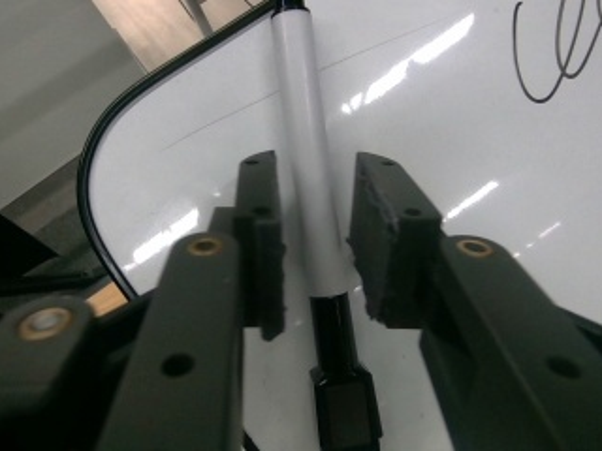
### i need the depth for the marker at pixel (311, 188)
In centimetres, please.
around 9.9 centimetres

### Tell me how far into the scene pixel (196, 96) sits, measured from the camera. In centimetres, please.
around 10.9 centimetres

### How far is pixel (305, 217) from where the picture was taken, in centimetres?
around 10.0 centimetres

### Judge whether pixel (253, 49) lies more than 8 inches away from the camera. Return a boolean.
false

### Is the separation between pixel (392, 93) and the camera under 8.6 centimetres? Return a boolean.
false

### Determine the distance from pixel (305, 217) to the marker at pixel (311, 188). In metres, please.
around 0.007 metres

